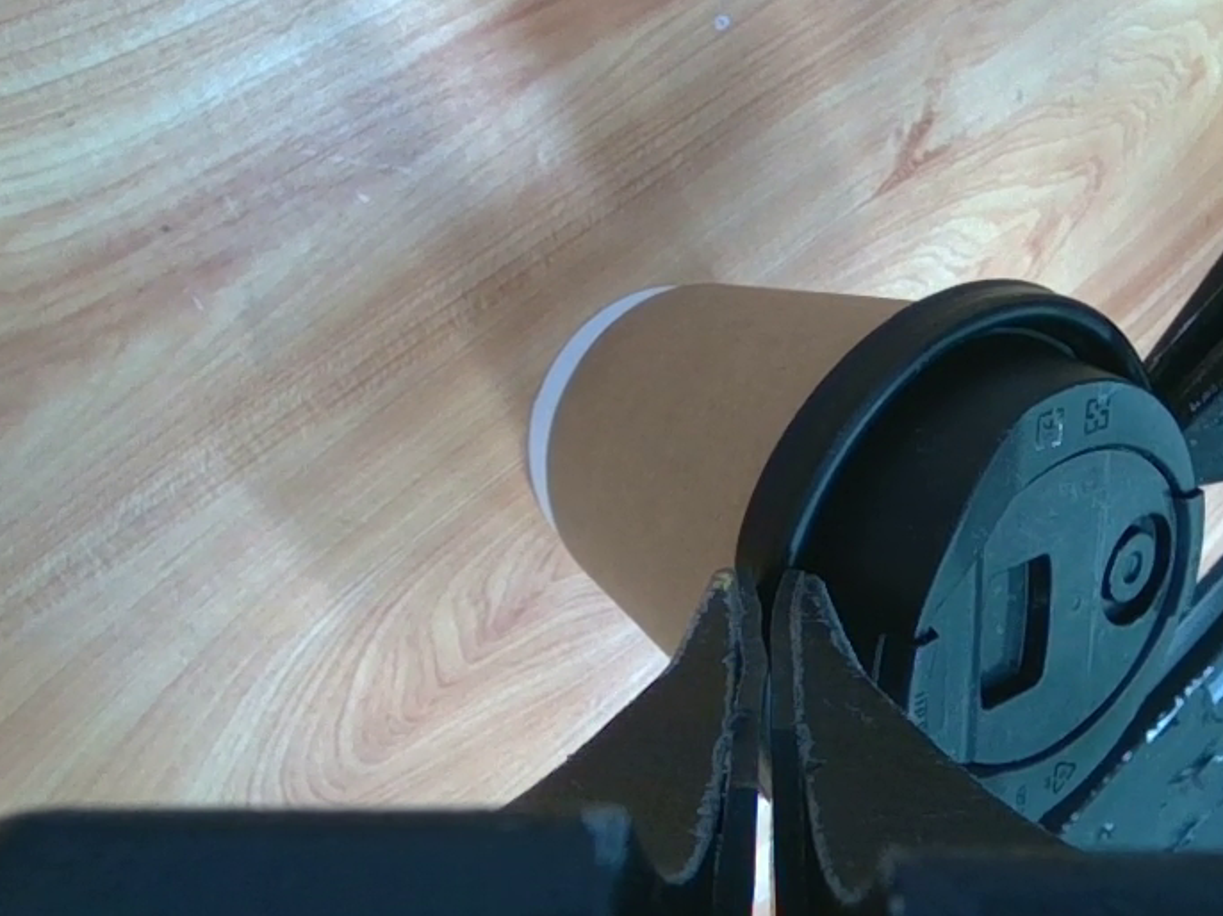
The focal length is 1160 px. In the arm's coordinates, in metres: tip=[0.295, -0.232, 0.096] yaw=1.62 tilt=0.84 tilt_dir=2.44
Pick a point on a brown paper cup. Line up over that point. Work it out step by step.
Brown paper cup: pixel (681, 380)
Spot straight below the gripper: (637, 534)
Error right in the picture ≈ 0.016 m
Error up in the picture ≈ 0.019 m
Picture right, in the arm's axes = (cos(yaw), sin(yaw)) = (cos(1.62), sin(1.62)) = (-0.049, 0.999)
Picture up, in the arm's axes = (-sin(yaw), cos(yaw)) = (-0.999, -0.049)
Move = error right · picture right + error up · picture up = 0.016 · (-0.049, 0.999) + 0.019 · (-0.999, -0.049) = (-0.020, 0.015) m
Target = tip + move = (0.295, -0.232) + (-0.020, 0.015) = (0.275, -0.217) m
Length of the move = √((-0.020)² + 0.015²) = 0.025 m
Lined up before moving (within 0.02 m)? 0.025 ≥ 0.02, so no
